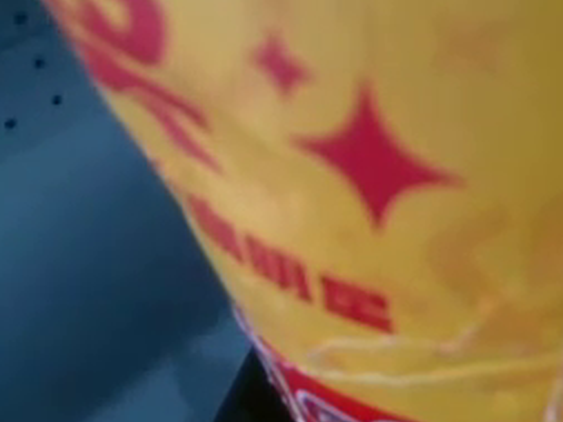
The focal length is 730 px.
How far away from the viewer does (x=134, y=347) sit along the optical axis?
1.039ft

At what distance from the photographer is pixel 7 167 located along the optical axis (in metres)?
0.386

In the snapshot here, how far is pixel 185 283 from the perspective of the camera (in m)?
0.334

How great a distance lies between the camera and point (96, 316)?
0.327 meters

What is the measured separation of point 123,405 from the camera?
0.301 metres

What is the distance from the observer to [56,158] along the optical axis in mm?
389
